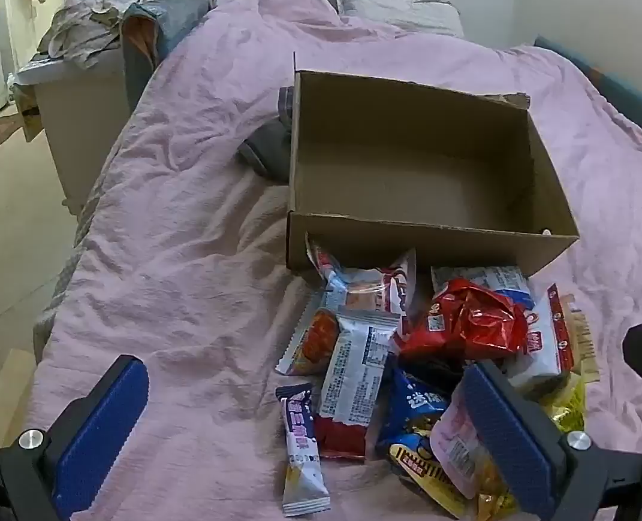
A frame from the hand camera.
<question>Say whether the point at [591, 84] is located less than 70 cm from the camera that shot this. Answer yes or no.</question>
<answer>no</answer>
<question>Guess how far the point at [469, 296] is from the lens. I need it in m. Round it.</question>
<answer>I'd estimate 0.24 m.</answer>
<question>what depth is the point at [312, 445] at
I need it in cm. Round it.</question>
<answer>Roughly 21 cm.</answer>
